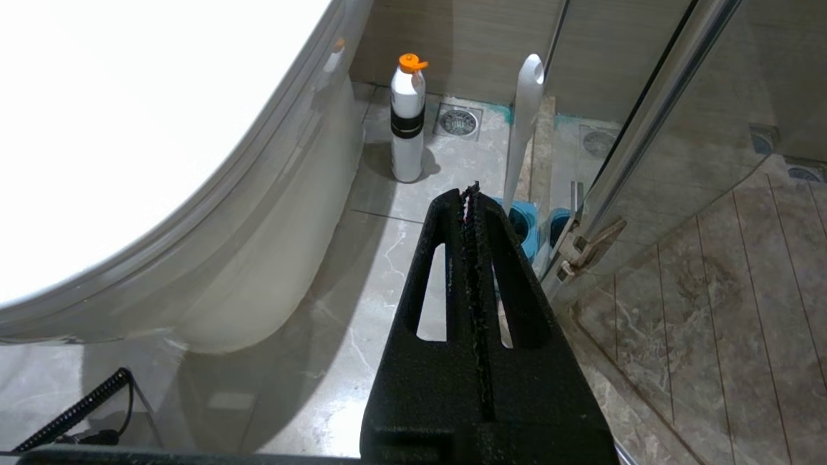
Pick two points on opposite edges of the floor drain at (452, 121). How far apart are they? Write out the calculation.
Actual size ≈ 8.1 cm
Edge pixels: (440, 118), (476, 127)
Size in pixels = √((476 - 440)² + (127 - 118)²) = 37 px
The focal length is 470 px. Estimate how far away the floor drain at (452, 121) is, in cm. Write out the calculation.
Depth = focal length × actual size / size in pixels = 470 × 8.1 / 37 = 102.9 cm
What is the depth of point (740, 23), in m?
0.273
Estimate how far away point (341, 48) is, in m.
0.539
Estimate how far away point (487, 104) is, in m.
1.041
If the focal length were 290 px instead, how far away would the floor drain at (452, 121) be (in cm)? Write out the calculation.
Depth = focal length × actual size / size in pixels = 290 × 8.1 / 37 = 63.5 cm
